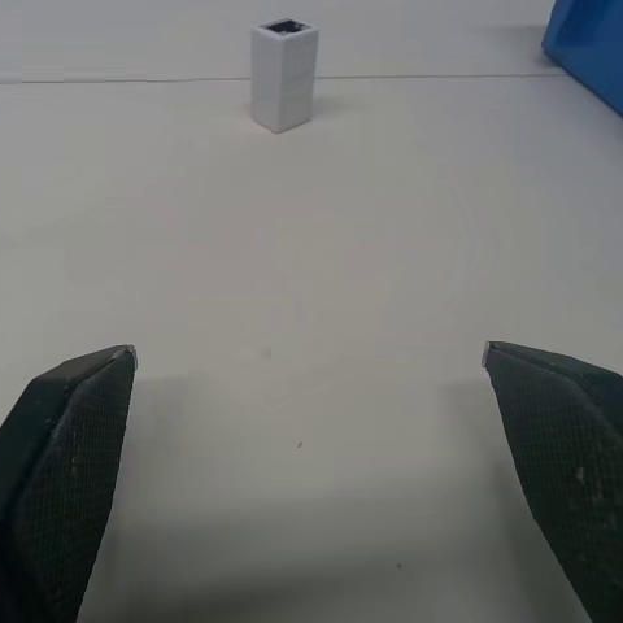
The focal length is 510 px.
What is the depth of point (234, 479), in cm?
9.9
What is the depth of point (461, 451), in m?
0.103
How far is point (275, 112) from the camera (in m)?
0.191
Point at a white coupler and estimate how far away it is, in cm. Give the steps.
Pixel: (286, 74)
Endpoints: (251, 75), (316, 75)
Span in the image = 316 - 251 = 65 px
Actual span ≈ 2.4 cm
Distance = focal length · actual span / span in the image = 510 · 2.4 / 65 = 18.8 cm
